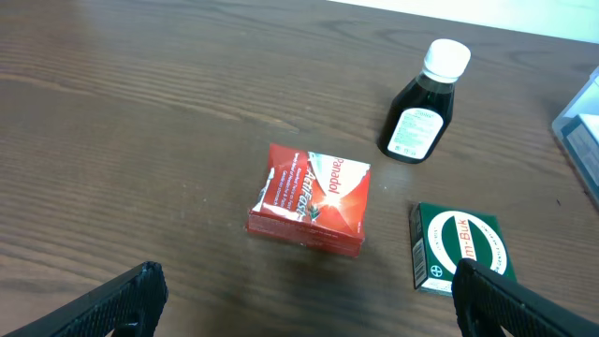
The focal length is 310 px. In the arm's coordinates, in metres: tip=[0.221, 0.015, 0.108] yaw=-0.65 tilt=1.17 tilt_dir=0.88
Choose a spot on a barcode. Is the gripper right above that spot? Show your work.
Barcode: at (418, 247)
Where the gripper would land: below the image
Error right in the image: about 0.099 m
Error up in the image: about 0.066 m
Image right, in the arm's axes = (cos(yaw), sin(yaw)) = (cos(-0.65), sin(-0.65)) = (0.796, -0.605)
Image up, in the arm's axes = (-sin(yaw), cos(yaw)) = (0.605, 0.796)
Move = error right * image right + error up * image up = 0.099 * (0.796, -0.605) + 0.066 * (0.605, 0.796) = (0.119, -0.007) m
Goal = tip + move = (0.221, 0.015) + (0.119, -0.007) = (0.340, 0.008) m
Length of the move = sqrt(0.119^2 + (-0.007)^2) = 0.119 m
Lined up (within 0.02 m)? 0.119 >= 0.02, so no
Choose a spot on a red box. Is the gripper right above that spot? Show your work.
Red box: at (309, 210)
Where the gripper would land: below the image
Error right in the image: about 0.016 m
Error up in the image: about 0.084 m
Image right, in the arm's axes = (cos(yaw), sin(yaw)) = (cos(-0.65), sin(-0.65)) = (0.796, -0.605)
Image up, in the arm's axes = (-sin(yaw), cos(yaw)) = (0.605, 0.796)
Move = error right * image right + error up * image up = 0.016 * (0.796, -0.605) + 0.084 * (0.605, 0.796) = (0.064, 0.057) m
Goal = tip + move = (0.221, 0.015) + (0.064, 0.057) = (0.285, 0.072) m
Length of the move = sqrt(0.064^2 + 0.057^2) = 0.086 m
Lined up (within 0.02 m)? 0.086 >= 0.02, so no
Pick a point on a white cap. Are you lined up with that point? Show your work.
White cap: at (447, 55)
Where the gripper would land: below the image
Error right in the image: about 0.111 m
Error up in the image: about 0.176 m
Image right, in the arm's axes = (cos(yaw), sin(yaw)) = (cos(-0.65), sin(-0.65)) = (0.796, -0.605)
Image up, in the arm's axes = (-sin(yaw), cos(yaw)) = (0.605, 0.796)
Move = error right * image right + error up * image up = 0.111 * (0.796, -0.605) + 0.176 * (0.605, 0.796) = (0.195, 0.073) m
Goal = tip + move = (0.221, 0.015) + (0.195, 0.073) = (0.416, 0.088) m
Length of the move = sqrt(0.195^2 + 0.073^2) = 0.208 m
Lined up (within 0.02 m)? 0.208 >= 0.02, so no
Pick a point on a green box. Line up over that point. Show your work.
Green box: at (454, 234)
Where the gripper would land: below the image
Error right in the image: about 0.123 m
Error up in the image: about 0.072 m
Image right, in the arm's axes = (cos(yaw), sin(yaw)) = (cos(-0.65), sin(-0.65)) = (0.796, -0.605)
Image up, in the arm's axes = (-sin(yaw), cos(yaw)) = (0.605, 0.796)
Move = error right * image right + error up * image up = 0.123 * (0.796, -0.605) + 0.072 * (0.605, 0.796) = (0.141, -0.017) m
Goal = tip + move = (0.221, 0.015) + (0.141, -0.017) = (0.362, -0.002) m
Length of the move = sqrt(0.141^2 + (-0.017)^2) = 0.142 m
Already lined up (within 0.02 m)? 0.142 >= 0.02, so no
